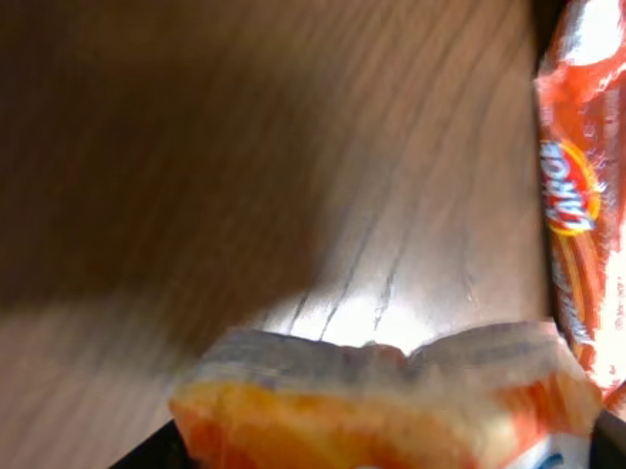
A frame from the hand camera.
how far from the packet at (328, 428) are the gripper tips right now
It measures 33 millimetres.
